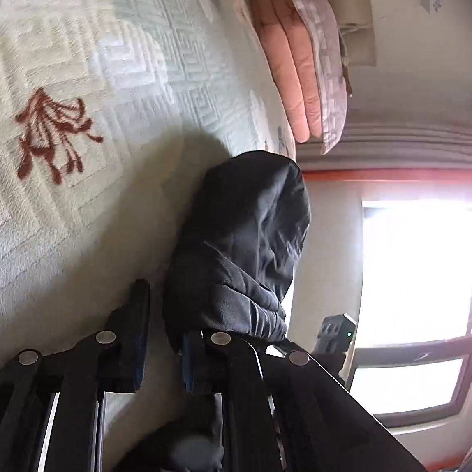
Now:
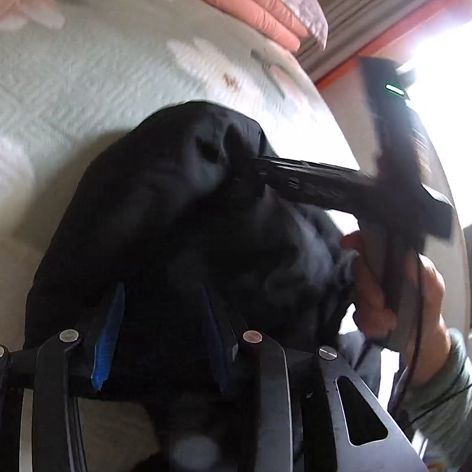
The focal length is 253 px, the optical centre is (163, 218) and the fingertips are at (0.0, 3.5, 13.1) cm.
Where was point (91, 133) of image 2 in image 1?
[213, 137]
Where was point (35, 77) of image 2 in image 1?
[194, 54]
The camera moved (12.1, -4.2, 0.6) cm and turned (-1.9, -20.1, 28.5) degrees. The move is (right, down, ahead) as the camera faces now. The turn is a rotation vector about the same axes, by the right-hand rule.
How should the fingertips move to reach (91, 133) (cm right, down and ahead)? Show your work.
Same point in image 1: (213, 137)
Lens distortion: small
Without the rotation = (213, 137) rotated by (1.9, 20.1, -28.5) degrees = (257, 79)
Disparity in x = 257 − 91 = 166 px
Pixels from centre = 257 − 163 = 94 px
Depth = (focal length × move right − pixels from centre × move ahead) / disparity = (253 × 12.1 − 94 × 0.6) / 166 = (3061.3 − 56.4) / 166 = 3004.9 / 166 = 18.1 cm
Right of the camera ≈ -5.5 cm
Down from the camera ≈ -6.5 cm
From the fingertips = (right, down, depth) − fingertips = (-5.5, -6.5, 18.1) − (0.0, 3.5, 13.1) = (-5.5, -10.0, 5.0) cm
Between the fingers? no
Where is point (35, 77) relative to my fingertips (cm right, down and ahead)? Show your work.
Same point in image 1: (194, 54)
Lens distortion: too large to triangulate
Depth by eye ≈ 16.5 cm
Right of the camera ≈ -10.6 cm
Down from the camera ≈ -11.7 cm
From the fingertips = (right, down, depth) − fingertips = (-10.6, -11.7, 16.5) − (0.0, 3.5, 13.1) = (-10.6, -15.2, 3.4) cm
Between the fingers? no
